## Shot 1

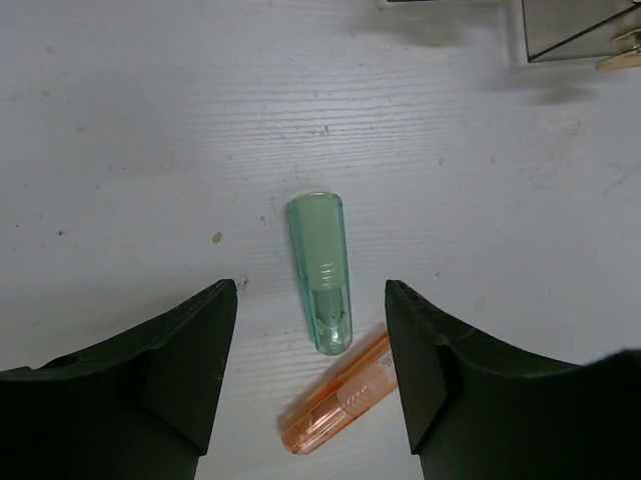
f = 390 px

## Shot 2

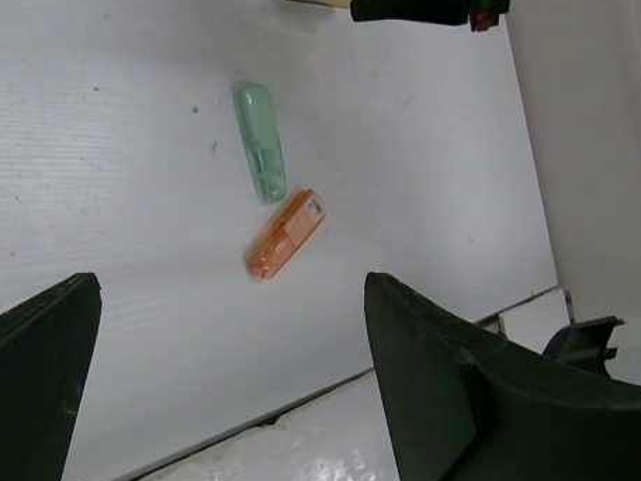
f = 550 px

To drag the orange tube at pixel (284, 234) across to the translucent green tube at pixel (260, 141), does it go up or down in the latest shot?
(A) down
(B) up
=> B
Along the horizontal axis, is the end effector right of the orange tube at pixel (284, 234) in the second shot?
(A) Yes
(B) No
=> B
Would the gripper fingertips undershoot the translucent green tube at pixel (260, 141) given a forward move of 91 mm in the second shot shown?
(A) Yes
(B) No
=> A
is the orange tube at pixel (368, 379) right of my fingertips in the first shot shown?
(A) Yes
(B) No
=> A
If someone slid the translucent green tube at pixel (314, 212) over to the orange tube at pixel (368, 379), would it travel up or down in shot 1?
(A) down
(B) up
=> A
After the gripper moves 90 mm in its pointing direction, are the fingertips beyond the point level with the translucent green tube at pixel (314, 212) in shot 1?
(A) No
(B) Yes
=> B
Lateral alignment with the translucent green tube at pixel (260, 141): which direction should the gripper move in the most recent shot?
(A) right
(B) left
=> A
